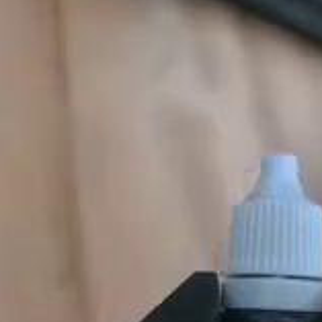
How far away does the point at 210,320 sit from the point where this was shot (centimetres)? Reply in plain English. The point at 210,320 sits 9 cm from the camera.
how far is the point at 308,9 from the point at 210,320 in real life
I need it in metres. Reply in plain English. The estimated distance from the point at 308,9 to the point at 210,320 is 0.52 m.
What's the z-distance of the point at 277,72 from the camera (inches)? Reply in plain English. The point at 277,72 is at a depth of 19 in.
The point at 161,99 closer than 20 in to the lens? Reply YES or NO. YES
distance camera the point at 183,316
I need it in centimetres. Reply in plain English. The range from the camera to the point at 183,316 is 9 cm.
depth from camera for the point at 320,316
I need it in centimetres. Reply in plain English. Seen from the camera, the point at 320,316 lies at a depth of 10 cm.
